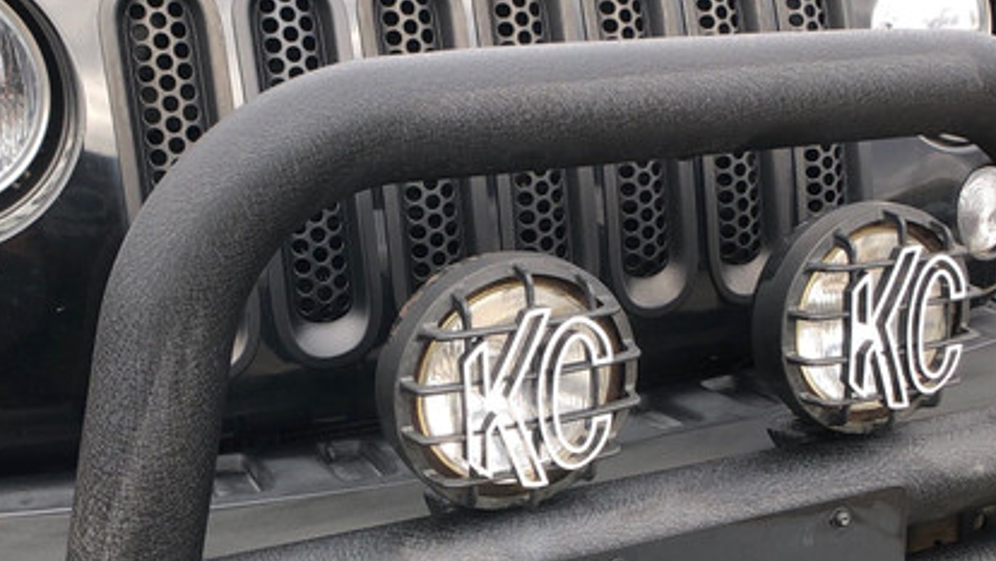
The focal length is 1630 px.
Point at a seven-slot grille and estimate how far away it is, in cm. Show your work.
Position in the image: (467, 201)
Edge pixels: (135, 107), (843, 150)
Size in pixels = sqrt((843 - 135)^2 + (150 - 107)^2) = 709 px
Real size: about 57.8 cm
Depth = focal length * real size / size in pixels = 1630 * 57.8 / 709 = 132.9 cm
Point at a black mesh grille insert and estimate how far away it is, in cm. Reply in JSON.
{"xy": [328, 227], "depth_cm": 130.1}
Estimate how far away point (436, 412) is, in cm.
113.7
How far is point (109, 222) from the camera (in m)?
1.229
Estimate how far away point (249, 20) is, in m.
1.253
